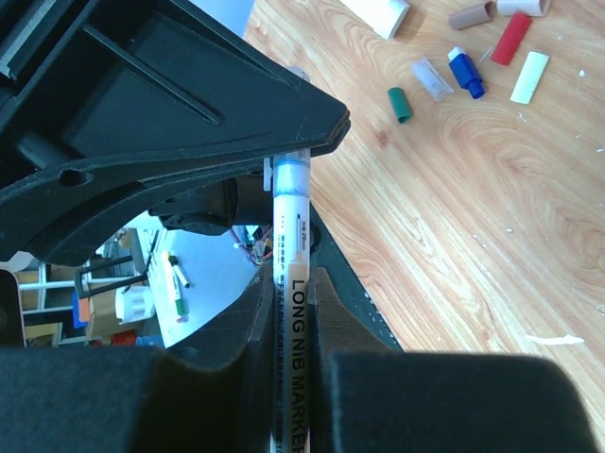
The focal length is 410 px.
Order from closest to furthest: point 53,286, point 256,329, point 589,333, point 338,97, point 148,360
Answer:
point 148,360 < point 256,329 < point 589,333 < point 338,97 < point 53,286

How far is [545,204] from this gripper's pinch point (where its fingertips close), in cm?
18.8

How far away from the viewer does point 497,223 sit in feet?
0.904

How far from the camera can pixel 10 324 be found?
168 mm

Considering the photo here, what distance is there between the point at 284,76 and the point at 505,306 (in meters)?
0.229

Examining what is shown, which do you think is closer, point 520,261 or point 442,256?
point 520,261

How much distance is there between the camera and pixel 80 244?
0.154m

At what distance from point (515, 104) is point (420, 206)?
0.337ft

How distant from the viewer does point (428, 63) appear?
318 millimetres

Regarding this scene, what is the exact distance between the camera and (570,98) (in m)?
0.238

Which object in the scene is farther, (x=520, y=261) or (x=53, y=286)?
(x=53, y=286)

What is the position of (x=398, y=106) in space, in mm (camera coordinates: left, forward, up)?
(-81, 339, 101)

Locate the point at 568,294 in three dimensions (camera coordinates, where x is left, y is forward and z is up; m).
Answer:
(-0.160, 0.239, -0.041)

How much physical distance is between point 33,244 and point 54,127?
44 mm

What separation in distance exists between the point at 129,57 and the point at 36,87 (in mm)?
27

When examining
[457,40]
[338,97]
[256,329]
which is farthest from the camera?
[338,97]

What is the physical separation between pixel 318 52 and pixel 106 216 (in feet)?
1.196

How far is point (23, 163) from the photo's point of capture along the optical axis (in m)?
0.124

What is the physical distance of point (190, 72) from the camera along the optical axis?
0.127m

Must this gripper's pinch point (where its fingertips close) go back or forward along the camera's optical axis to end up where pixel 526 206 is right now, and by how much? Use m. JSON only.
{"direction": "forward", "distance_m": 0.111}

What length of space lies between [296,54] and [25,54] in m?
0.405

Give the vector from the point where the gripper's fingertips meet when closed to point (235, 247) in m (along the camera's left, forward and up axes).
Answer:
(0.096, 0.460, -0.013)

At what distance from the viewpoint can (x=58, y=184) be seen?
11.9cm

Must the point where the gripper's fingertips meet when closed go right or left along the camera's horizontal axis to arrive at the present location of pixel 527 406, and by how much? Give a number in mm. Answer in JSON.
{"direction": "right", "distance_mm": 19}

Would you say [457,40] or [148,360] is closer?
[148,360]

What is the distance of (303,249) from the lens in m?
0.123

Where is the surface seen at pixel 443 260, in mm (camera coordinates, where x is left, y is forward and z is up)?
(-110, 312, -27)
